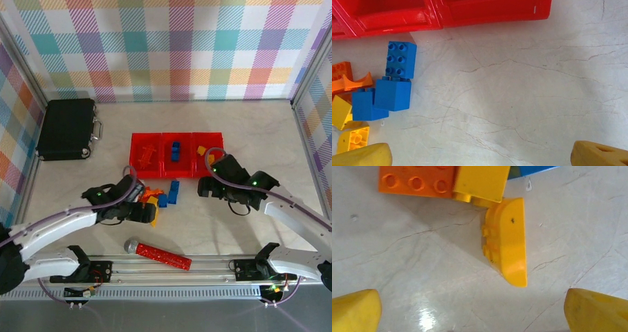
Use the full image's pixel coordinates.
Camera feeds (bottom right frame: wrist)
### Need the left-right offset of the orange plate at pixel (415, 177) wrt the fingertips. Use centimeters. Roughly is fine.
Left: 4 centimeters

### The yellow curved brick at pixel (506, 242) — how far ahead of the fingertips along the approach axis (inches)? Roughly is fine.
2 inches

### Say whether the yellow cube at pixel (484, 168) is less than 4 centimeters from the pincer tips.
No

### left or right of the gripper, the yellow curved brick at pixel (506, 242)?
Right

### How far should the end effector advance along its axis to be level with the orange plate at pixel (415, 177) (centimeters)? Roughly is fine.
6 centimeters

